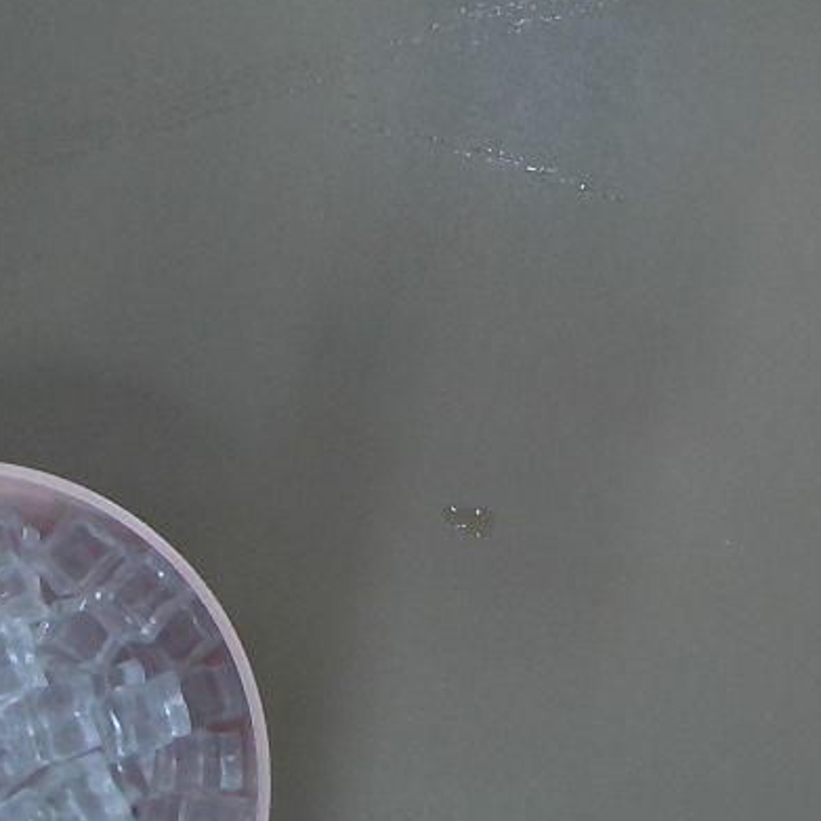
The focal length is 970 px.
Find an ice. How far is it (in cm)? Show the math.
Pixel: (204, 759)
Opposite edges: (196, 731), (197, 788)
Span in the image = sqrt((197 - 196)**2 + (788 - 731)**2) = 57 px
Actual span ~ 1.9 cm
Depth = focal length * actual span / span in the image = 970 * 1.9 / 57 = 32.3 cm
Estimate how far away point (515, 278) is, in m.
0.417
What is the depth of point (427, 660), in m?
0.394
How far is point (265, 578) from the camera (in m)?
0.393
